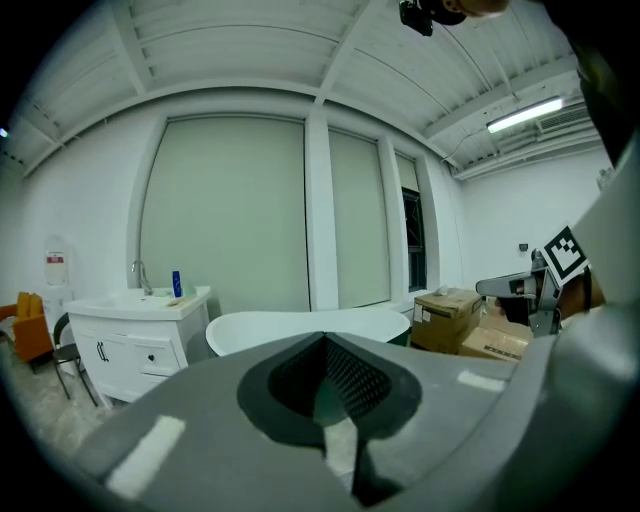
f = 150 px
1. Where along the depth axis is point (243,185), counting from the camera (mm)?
1140
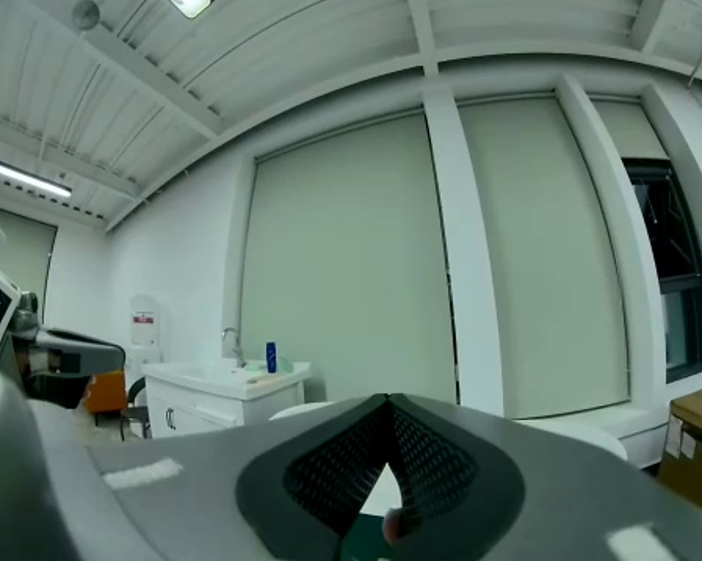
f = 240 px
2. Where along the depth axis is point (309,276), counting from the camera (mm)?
1559
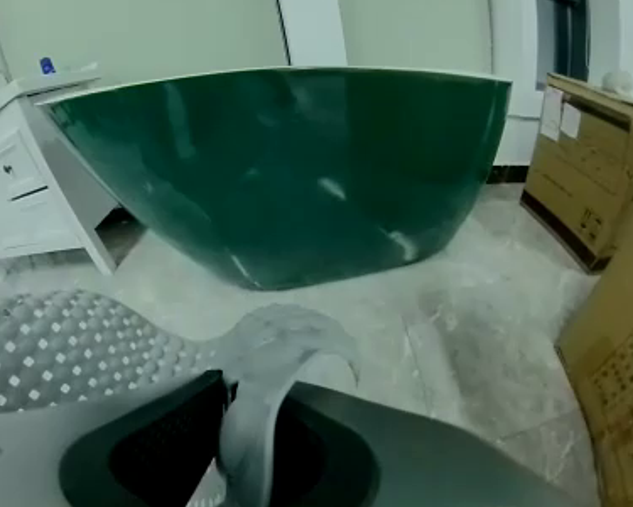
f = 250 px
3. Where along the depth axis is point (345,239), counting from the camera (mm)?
622
